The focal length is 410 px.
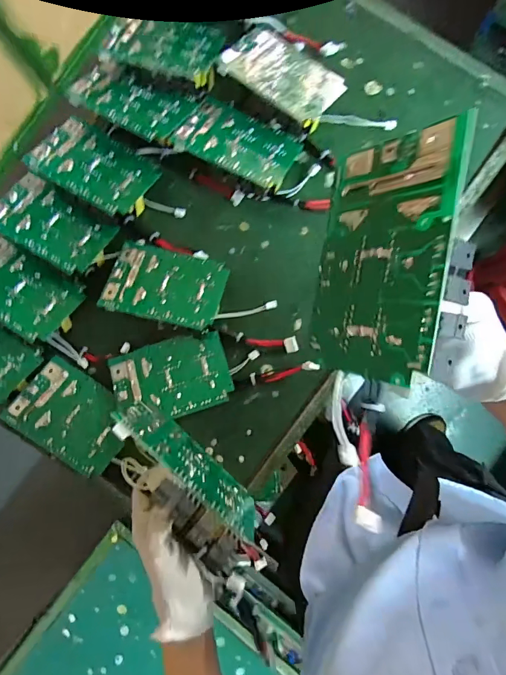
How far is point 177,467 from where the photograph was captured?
0.36m

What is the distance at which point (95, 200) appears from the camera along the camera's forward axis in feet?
1.88

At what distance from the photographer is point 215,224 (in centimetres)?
63.5

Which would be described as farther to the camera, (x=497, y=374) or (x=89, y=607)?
(x=89, y=607)

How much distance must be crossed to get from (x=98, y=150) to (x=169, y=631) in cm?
61.4

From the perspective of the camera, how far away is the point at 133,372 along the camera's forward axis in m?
0.59

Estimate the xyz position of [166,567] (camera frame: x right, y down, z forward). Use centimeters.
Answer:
(-7.3, 19.4, 34.5)

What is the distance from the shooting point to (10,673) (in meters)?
0.88

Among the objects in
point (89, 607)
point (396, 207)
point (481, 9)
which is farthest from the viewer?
point (481, 9)

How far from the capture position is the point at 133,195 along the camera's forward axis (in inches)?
23.65

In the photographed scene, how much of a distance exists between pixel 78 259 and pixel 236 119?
1.015ft

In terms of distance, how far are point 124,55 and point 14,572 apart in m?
1.72

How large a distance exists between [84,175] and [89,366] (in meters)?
0.29

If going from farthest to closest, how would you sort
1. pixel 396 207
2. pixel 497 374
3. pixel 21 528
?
pixel 21 528
pixel 497 374
pixel 396 207

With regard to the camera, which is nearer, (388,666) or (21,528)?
(388,666)

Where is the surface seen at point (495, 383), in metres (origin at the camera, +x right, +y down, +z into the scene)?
(0.193, 0.037, 0.325)

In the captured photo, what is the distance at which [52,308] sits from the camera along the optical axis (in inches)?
23.50

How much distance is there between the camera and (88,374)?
625 millimetres

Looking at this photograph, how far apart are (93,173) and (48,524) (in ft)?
4.97

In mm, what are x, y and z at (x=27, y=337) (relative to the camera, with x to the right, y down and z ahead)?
(-319, 0, 578)

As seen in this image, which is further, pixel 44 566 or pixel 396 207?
pixel 44 566

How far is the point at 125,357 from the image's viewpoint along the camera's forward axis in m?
0.60

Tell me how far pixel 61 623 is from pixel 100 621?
0.09m
